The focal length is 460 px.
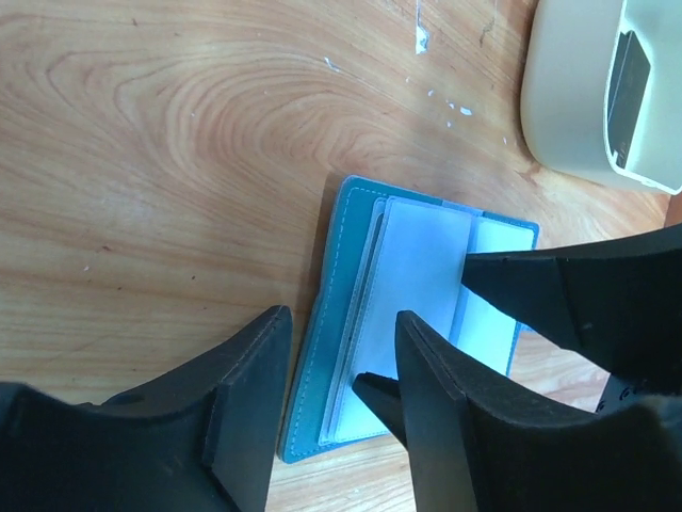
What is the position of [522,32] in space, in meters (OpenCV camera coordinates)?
(0.087, -0.107, 0.221)

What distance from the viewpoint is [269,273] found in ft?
0.480

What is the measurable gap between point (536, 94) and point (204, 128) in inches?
6.48

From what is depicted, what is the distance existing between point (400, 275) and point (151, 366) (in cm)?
9.5

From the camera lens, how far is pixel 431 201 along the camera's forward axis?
185 millimetres

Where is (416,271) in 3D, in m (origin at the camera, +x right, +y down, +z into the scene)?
(0.030, 0.006, 0.185)

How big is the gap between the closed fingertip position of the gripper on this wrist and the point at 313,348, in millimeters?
17

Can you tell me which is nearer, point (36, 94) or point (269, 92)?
point (36, 94)

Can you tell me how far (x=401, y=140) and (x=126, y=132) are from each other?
0.101 meters

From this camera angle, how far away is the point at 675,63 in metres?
0.318

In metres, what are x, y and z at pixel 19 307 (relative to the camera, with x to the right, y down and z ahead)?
(-0.072, 0.012, 0.101)

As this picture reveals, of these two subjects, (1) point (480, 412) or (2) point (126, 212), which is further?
(2) point (126, 212)

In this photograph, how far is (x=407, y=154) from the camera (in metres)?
0.181

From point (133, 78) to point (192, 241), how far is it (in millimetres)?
43

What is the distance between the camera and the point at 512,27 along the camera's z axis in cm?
21.4

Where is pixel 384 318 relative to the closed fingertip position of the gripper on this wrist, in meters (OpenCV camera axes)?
(0.019, 0.004, 0.028)

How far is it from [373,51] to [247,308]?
0.097 meters

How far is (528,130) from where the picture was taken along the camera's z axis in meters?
0.228

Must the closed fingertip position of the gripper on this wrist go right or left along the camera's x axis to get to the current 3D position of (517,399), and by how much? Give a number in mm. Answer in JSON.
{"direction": "right", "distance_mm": 32}

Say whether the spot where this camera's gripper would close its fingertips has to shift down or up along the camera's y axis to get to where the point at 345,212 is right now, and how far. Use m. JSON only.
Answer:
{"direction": "up", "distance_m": 0.034}

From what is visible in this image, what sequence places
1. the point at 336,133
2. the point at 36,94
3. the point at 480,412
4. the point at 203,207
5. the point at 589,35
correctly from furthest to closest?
the point at 589,35 > the point at 336,133 > the point at 203,207 > the point at 36,94 > the point at 480,412

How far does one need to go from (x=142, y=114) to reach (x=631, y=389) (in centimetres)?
18.6

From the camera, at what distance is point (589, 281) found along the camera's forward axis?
0.168 meters

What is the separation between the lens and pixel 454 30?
18.6cm

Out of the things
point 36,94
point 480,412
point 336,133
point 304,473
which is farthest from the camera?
point 304,473

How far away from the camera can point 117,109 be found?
10.8 cm
